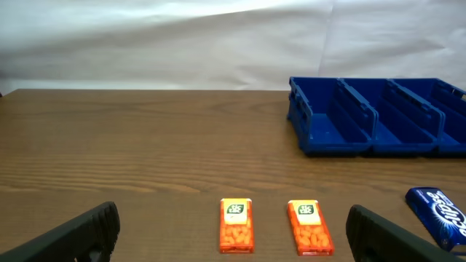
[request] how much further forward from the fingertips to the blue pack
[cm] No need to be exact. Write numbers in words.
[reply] fourteen centimetres
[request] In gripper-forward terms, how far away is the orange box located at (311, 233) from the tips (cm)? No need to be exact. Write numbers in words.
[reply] twelve centimetres
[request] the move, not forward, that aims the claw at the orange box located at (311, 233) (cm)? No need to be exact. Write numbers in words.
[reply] eight centimetres right, fourteen centimetres down
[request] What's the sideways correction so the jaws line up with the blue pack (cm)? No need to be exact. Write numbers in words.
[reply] twenty-three centimetres right
